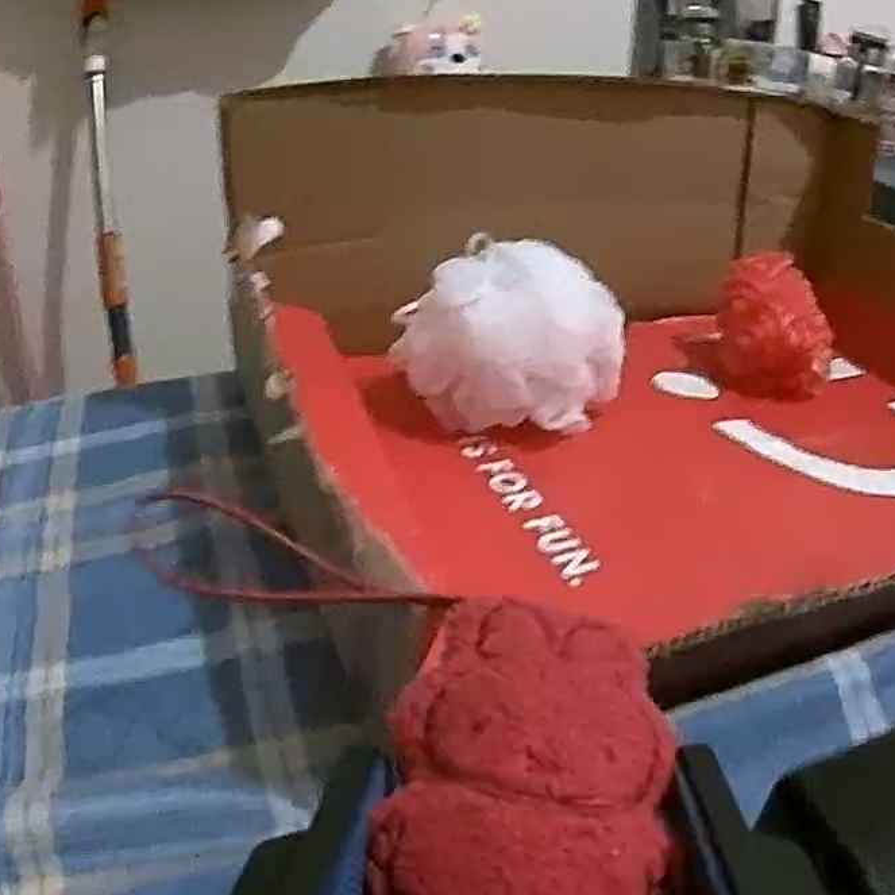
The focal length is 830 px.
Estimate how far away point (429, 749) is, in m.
0.10
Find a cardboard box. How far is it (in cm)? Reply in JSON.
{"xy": [655, 180], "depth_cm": 40.5}
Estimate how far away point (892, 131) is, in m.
1.15
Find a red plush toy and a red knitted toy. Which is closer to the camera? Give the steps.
Red plush toy: pixel (520, 856), depth ≈ 9.2 cm
Red knitted toy: pixel (775, 338), depth ≈ 37.5 cm
Comparison: 9.2 < 37.5
Closer: red plush toy
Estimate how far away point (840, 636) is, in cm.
22.0
